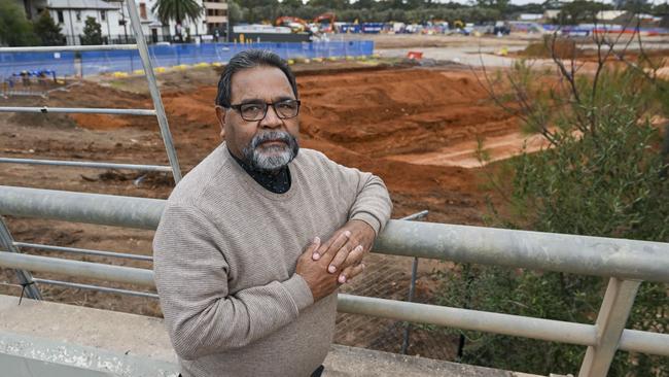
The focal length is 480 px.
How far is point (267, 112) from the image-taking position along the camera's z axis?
1638 millimetres

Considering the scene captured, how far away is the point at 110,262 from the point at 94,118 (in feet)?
38.3

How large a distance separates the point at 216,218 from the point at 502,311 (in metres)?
3.37

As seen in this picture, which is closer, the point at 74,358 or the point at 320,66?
the point at 74,358

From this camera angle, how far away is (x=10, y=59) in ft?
68.2

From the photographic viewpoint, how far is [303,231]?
65.4 inches

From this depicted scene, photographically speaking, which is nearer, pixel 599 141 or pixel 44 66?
pixel 599 141

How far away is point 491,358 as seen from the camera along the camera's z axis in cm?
444

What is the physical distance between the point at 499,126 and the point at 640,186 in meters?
16.9

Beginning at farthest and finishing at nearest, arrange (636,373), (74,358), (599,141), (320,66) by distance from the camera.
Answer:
(320,66) → (599,141) → (636,373) → (74,358)

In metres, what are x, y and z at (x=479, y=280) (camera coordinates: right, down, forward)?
(1.39, 0.89, 4.65)

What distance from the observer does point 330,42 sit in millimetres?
41031

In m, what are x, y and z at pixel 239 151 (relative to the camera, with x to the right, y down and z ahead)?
(-0.32, -0.12, 1.64)

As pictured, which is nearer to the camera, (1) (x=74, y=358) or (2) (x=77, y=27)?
(1) (x=74, y=358)

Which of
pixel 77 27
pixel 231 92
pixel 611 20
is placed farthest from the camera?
pixel 77 27

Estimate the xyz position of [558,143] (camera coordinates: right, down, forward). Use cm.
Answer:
(209, -42, 453)

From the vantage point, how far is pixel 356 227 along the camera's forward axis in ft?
5.58

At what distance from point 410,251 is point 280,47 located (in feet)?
120

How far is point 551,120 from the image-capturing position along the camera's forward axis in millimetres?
6316

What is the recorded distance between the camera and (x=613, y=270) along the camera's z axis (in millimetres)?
1445

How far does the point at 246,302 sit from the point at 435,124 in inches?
747

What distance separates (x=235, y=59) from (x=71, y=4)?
148 feet

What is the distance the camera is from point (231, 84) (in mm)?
1631
